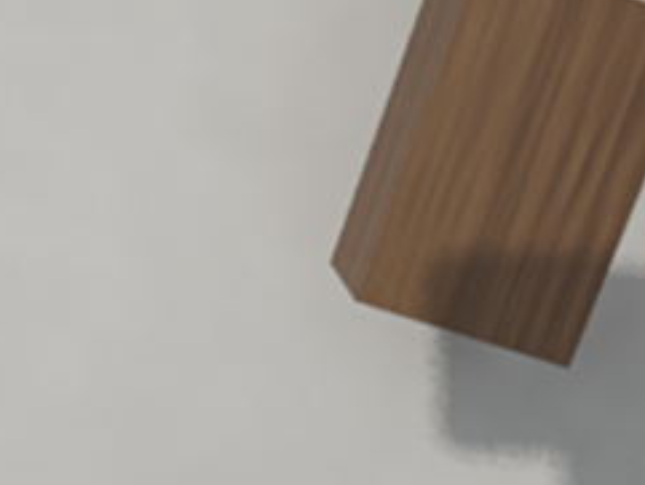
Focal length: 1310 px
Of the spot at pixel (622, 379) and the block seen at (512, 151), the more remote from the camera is the spot at pixel (622, 379).
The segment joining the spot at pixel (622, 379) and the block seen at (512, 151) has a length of 2.1 in.
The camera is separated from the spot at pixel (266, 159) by 7.8 in.
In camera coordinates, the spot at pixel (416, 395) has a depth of 8.1 in.
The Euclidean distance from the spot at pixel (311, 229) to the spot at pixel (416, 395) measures 1.2 in.
